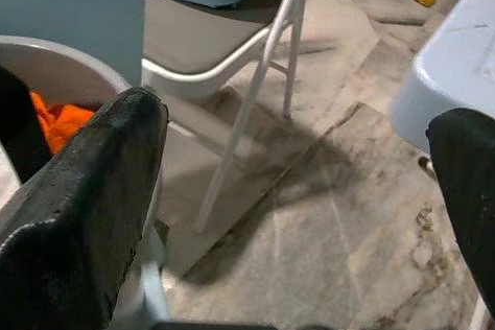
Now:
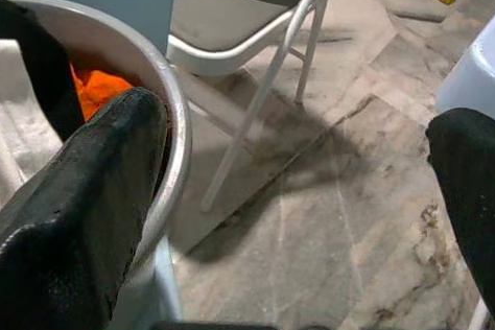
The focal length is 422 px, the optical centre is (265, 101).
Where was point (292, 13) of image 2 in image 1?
[269, 29]
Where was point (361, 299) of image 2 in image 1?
[361, 309]
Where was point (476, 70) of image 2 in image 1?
[418, 85]
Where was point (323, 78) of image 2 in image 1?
[309, 90]
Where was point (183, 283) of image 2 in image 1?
[180, 308]
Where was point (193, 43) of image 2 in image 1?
[171, 67]
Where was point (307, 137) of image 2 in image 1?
[297, 149]
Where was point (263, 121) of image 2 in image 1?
[252, 137]
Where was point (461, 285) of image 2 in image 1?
[460, 287]
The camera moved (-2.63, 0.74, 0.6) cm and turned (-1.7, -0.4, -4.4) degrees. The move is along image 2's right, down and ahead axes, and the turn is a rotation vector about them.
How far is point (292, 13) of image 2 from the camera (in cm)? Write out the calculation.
In image 1: (269, 29)
Lens distortion: small
Corrected for the turn = (269, 29) rotated by (1.7, 0.4, 4.4) degrees = (278, 17)
Parallax in x = 278 - 292 = -14 px
Pixels from centre = 278 - 265 = 13 px
Depth = (focal length * move right - pixels from centre * move ahead) / parallax = (422 * (-2.63) - 13 * 0.6) / (-14) = (-1109.86 - 7.8) / (-14) = -1117.66 / (-14) = 79.8 cm
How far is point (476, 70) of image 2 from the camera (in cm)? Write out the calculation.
In image 1: (418, 85)
Lens distortion: small
Corrected for the turn = (418, 85) rotated by (1.7, 0.4, 4.4) degrees = (423, 84)
Parallax in x = 423 - 476 = -53 px
Pixels from centre = 423 - 265 = 158 px
Depth = (focal length * move right - pixels from centre * move ahead) / parallax = (422 * (-2.63) - 158 * 0.6) / (-53) = (-1109.86 - 94.8) / (-53) = -1204.66 / (-53) = 22.7 cm
